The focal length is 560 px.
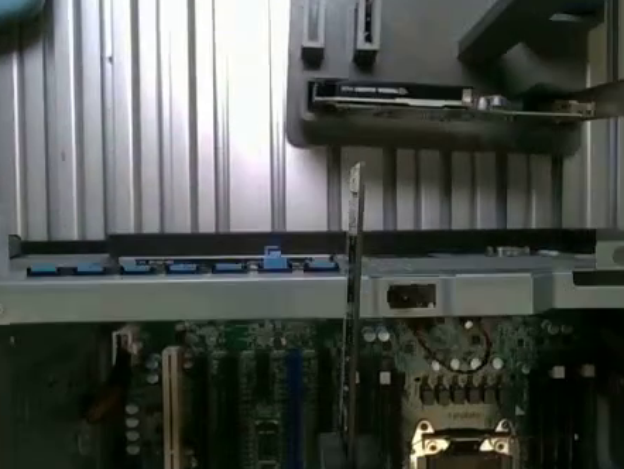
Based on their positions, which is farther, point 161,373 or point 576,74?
point 576,74

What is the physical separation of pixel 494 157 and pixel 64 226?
0.309 metres

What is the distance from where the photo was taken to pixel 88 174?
1.268 feet

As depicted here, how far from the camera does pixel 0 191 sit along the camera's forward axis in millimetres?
384

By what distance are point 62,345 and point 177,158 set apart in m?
0.151

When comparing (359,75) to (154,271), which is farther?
(359,75)

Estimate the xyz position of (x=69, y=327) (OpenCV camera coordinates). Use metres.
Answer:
(-0.136, 0.052, 0.308)

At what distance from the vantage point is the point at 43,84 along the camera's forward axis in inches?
15.15

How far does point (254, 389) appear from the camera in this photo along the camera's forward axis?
378 millimetres

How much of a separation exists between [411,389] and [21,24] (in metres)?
0.371

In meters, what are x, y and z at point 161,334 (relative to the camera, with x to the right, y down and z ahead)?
(-0.102, 0.067, 0.374)

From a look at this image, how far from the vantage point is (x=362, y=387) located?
378mm

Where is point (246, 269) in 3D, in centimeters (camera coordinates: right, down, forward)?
(-3.0, 1.6, 25.5)

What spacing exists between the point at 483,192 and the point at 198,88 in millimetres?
215

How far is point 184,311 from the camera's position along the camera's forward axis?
0.733 ft

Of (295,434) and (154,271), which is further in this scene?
(295,434)

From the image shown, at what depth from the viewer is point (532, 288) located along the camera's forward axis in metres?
0.228

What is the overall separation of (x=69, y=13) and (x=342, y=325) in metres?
0.288

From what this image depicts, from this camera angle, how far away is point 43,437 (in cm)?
27.2

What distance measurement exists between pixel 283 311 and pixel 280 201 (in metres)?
0.176

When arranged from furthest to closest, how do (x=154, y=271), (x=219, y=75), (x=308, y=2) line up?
(x=219, y=75)
(x=308, y=2)
(x=154, y=271)

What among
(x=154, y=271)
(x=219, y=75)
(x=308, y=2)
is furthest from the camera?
(x=219, y=75)

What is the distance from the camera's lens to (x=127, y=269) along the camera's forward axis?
0.244m
